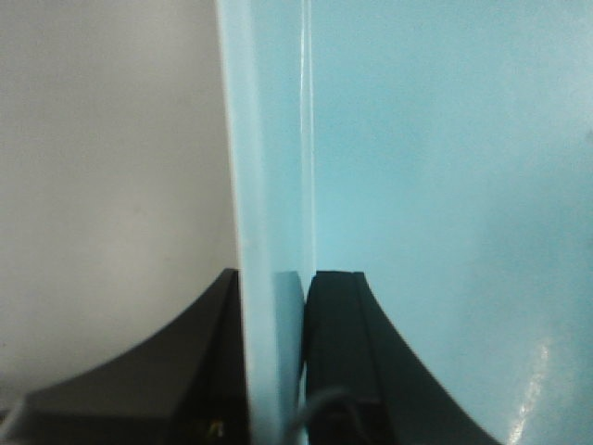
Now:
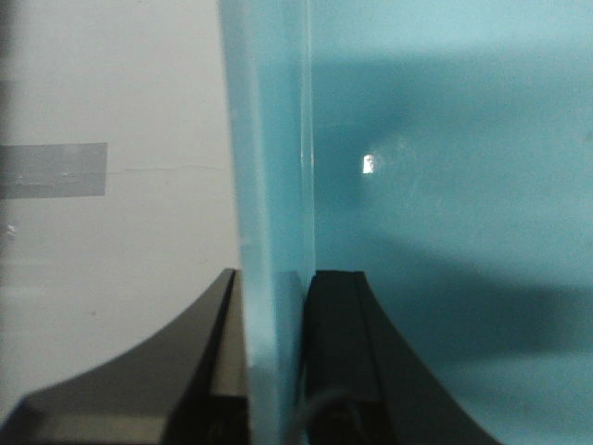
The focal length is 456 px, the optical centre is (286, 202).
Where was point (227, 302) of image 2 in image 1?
on the gripper
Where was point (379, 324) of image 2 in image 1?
[378, 324]
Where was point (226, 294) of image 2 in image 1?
on the gripper
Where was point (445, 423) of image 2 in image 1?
on the gripper
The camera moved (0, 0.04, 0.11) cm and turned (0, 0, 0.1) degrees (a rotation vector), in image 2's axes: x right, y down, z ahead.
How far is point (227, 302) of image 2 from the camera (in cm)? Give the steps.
Same point in image 1: it moves with the camera, so can't triangulate
Depth ~ 9.6 cm
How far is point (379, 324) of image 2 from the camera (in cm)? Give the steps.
Same point in image 1: (378, 324)
Lens distortion: small
Without the rotation = (378, 324) rotated by (0, 0, -0.1) degrees = (378, 324)
Parallax in x = 378 - 379 = -1 px, too small to triangulate
Depth ~ 9.0 cm
